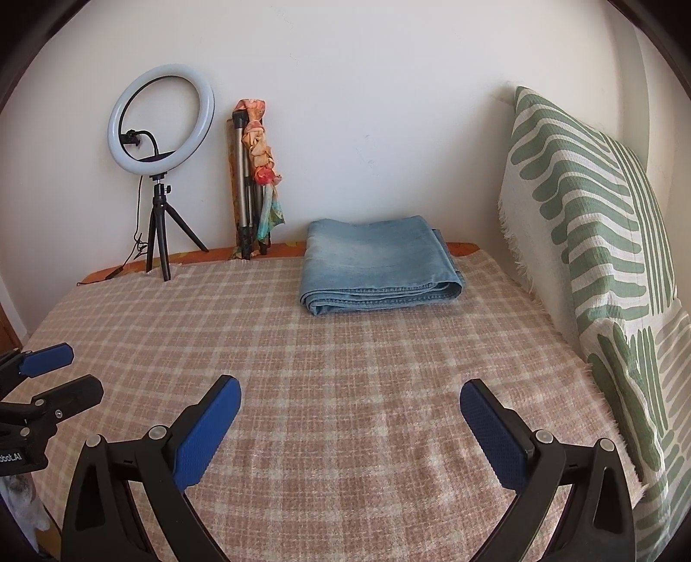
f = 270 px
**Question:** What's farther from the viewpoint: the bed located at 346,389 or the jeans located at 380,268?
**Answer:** the jeans

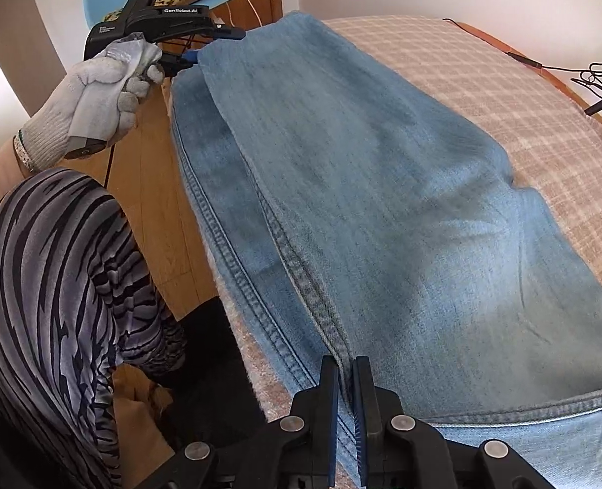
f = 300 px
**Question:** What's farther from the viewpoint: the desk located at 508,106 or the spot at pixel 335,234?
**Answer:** the desk located at 508,106

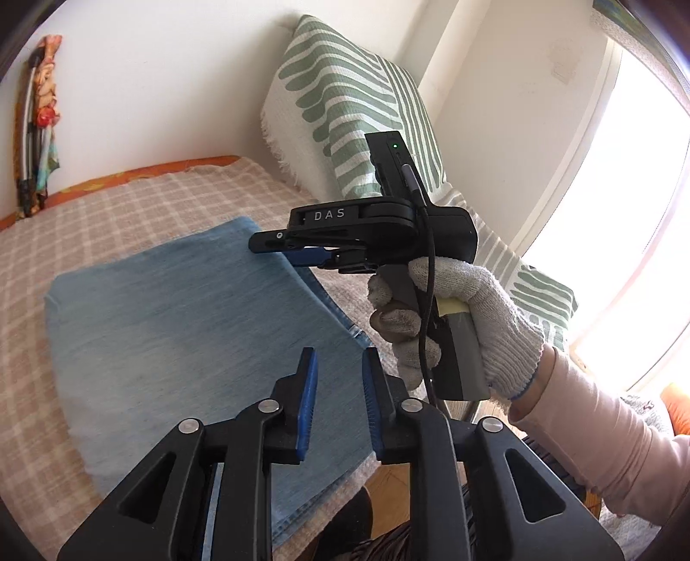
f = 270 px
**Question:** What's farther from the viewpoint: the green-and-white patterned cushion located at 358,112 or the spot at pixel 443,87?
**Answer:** the spot at pixel 443,87

